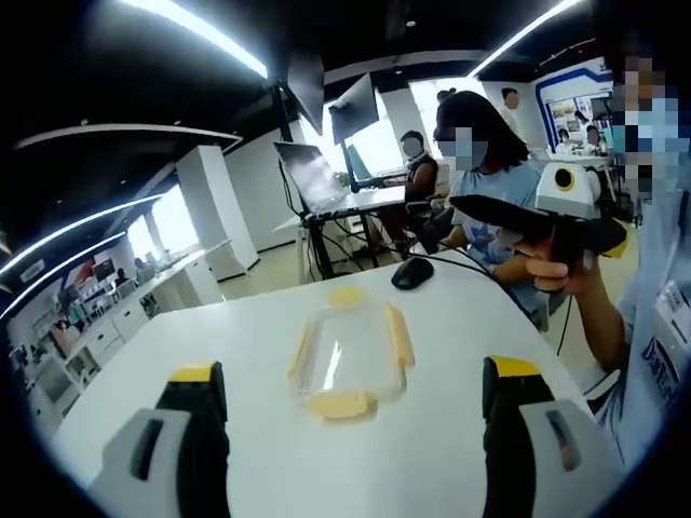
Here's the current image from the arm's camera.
How far into the scene is the point at [333, 80], counting from the camera, in meters?

3.05 meters.

need distance the point at [206, 94] to the point at [233, 276]
[meters]

About 3.16 meters.

How far away from the viewer does the point at [206, 94] sit, in meters?

Somewhere near 2.03 meters.

Next: the point at [233, 276] or the point at [293, 280], which is closer to the camera?

The point at [293, 280] sits closer.

